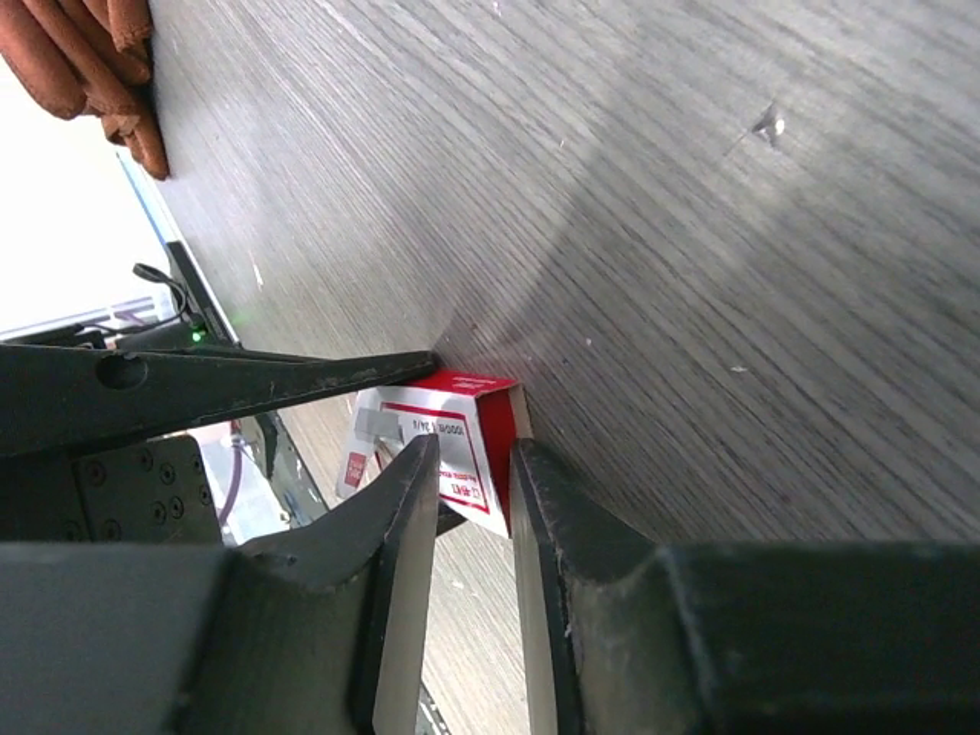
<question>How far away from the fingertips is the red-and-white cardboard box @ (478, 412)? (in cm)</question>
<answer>I'd put it at 1.4 cm.</answer>
